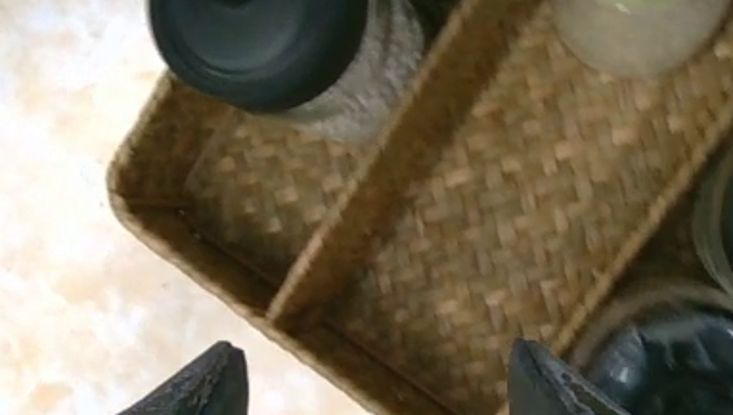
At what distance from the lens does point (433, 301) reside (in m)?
0.33

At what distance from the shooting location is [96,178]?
0.38 meters

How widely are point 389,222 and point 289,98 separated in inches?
4.24

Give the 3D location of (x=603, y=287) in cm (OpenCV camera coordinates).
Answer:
(7.4, 2.5, 25.4)

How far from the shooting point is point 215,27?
0.24m

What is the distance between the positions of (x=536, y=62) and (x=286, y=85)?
12.6 centimetres

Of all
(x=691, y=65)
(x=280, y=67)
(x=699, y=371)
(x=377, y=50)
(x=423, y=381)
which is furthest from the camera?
(x=423, y=381)

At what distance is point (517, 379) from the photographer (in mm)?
137

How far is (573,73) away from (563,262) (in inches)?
2.87

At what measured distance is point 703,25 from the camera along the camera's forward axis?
0.27 meters

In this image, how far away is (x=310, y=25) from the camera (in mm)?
231

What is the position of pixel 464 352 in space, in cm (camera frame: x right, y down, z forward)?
(3.9, 5.8, 32.7)

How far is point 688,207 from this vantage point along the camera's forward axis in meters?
0.30

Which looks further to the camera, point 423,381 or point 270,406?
point 270,406

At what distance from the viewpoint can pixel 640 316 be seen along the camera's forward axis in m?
0.21

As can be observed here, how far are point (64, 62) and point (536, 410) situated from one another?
32.8cm

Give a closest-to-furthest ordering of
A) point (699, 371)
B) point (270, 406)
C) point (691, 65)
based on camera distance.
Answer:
point (699, 371)
point (691, 65)
point (270, 406)

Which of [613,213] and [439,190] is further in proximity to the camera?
[439,190]

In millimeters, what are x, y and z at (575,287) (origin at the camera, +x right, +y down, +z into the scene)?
(81, 31, 315)

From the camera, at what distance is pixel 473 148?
12.92 inches

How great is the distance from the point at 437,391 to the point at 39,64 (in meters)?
0.24

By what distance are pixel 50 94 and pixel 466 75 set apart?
199 mm

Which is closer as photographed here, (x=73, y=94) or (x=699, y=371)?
(x=699, y=371)
